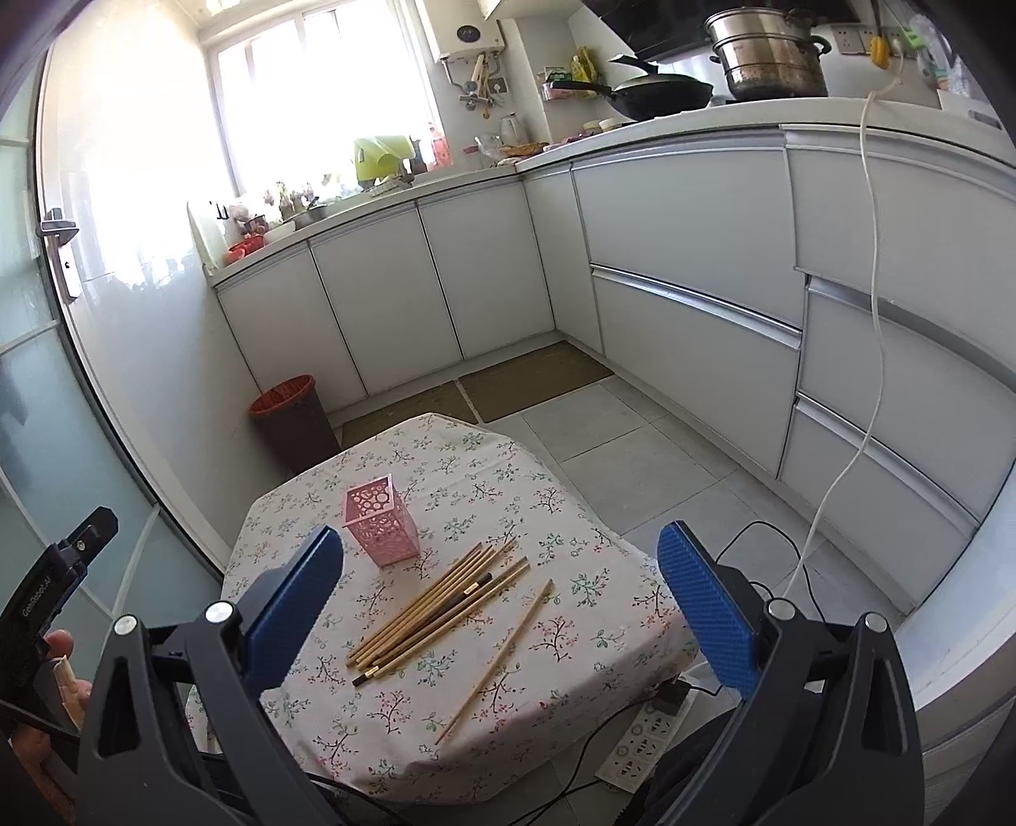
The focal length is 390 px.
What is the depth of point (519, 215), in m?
1.294
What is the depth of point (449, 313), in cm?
140.2
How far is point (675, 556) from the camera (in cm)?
9.7
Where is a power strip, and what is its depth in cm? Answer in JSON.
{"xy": [644, 737], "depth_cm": 39.6}
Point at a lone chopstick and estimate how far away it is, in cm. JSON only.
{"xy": [495, 662], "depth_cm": 36.0}
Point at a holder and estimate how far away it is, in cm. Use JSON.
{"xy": [381, 523], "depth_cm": 47.7}
